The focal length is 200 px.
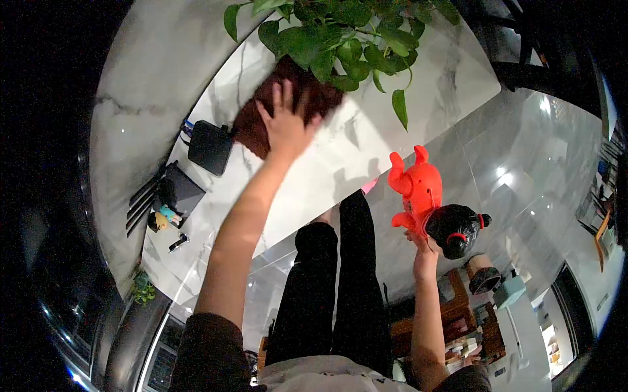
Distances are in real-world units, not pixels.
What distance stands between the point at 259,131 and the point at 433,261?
40.6cm

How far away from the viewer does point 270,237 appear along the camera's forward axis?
521mm

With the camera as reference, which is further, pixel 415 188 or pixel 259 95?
pixel 259 95

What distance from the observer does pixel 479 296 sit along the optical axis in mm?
956

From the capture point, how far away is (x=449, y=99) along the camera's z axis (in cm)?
30.5

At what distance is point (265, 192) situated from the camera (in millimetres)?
306

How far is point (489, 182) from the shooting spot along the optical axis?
806 millimetres

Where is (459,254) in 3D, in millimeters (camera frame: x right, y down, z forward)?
(166, 66, 201)

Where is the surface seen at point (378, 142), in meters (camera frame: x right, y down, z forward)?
(0.106, -0.116, 0.375)

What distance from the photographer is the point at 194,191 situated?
467 mm

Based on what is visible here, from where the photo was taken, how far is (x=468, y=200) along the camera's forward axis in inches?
33.54

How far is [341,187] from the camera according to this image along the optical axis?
439 mm

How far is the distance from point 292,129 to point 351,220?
52.2cm

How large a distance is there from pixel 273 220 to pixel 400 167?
334 millimetres

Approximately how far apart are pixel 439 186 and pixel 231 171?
1.399ft

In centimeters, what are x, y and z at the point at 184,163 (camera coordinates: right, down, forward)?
(-35.8, -9.8, 41.6)

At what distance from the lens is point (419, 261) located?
12.00 inches

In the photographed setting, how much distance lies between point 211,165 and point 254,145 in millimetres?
135

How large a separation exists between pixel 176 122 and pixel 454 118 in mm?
621
